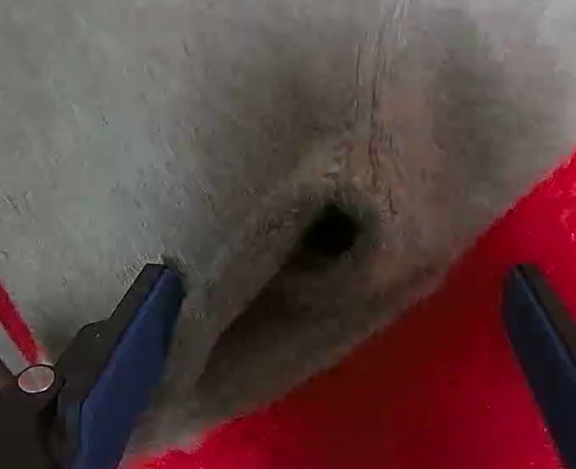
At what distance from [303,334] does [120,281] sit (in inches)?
1.68

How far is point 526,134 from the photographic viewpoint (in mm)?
116

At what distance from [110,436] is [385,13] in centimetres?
11.5

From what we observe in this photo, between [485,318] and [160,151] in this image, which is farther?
[485,318]

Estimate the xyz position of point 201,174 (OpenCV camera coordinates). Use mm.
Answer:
(-19, -13, 116)

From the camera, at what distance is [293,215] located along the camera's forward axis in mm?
103

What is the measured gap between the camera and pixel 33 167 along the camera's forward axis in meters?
0.124

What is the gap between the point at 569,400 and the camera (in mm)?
77

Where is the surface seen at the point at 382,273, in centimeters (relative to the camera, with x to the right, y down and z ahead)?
(1.9, 0.8, 10.7)

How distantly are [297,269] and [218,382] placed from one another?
0.118 feet

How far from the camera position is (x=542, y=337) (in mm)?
91

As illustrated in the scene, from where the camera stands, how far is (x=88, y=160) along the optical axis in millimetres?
121

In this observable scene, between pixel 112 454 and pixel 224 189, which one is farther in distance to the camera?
pixel 224 189

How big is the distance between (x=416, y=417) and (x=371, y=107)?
8.8cm

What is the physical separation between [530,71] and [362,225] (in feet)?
0.210

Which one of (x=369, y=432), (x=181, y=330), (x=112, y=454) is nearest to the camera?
(x=112, y=454)

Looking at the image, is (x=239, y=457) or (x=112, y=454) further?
(x=239, y=457)

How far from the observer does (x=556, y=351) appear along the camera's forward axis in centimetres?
8.4

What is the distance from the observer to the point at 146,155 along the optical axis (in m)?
0.119

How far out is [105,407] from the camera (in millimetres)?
80

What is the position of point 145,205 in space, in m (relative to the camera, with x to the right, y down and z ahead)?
(-0.032, -0.006, 0.117)

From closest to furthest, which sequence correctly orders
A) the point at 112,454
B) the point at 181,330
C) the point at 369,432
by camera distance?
1. the point at 112,454
2. the point at 181,330
3. the point at 369,432

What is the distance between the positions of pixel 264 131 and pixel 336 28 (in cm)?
3.4
